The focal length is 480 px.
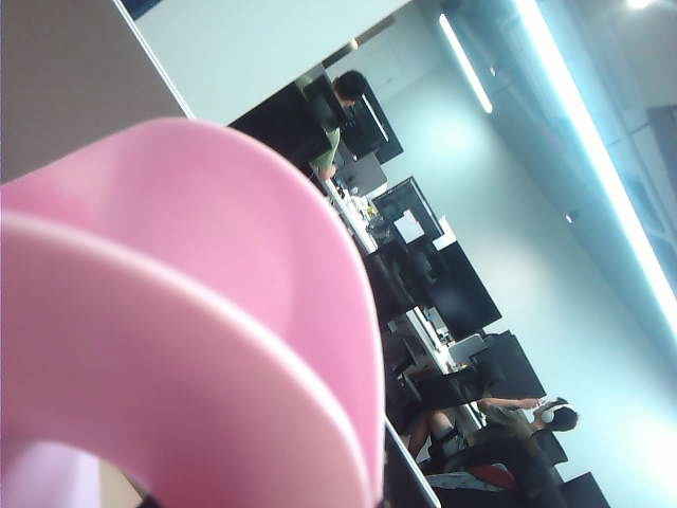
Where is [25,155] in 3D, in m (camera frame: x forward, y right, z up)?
(0.538, -0.355, 0.109)

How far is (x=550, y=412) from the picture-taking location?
10.480 ft

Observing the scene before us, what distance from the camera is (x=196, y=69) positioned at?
203.6 centimetres

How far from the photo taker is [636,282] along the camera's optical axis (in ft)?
15.647

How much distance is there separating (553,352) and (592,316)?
52.7 cm

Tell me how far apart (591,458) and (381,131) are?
12.011 ft

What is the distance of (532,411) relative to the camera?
11.020 feet

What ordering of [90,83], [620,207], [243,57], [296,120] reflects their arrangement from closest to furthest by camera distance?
[90,83] < [243,57] < [296,120] < [620,207]

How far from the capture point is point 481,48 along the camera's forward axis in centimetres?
541.6

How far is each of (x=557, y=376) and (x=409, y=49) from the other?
12.803ft

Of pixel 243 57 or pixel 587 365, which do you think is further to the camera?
pixel 587 365

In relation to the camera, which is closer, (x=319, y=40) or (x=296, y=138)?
(x=319, y=40)

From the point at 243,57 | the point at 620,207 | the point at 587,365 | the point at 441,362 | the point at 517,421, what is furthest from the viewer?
the point at 587,365

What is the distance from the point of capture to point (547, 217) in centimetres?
504.5

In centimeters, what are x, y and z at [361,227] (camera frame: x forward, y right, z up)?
(369.8, 12.8, 19.6)

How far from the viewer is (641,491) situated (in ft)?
14.691

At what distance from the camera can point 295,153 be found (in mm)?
2870

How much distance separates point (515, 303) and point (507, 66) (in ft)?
8.444

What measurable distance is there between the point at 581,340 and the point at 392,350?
2.296 metres

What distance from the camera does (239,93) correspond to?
2.199 m

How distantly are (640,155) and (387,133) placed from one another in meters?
1.973

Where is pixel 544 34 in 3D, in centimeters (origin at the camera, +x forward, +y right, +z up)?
(363.0, 149.9, 163.7)

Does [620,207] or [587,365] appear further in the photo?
[587,365]
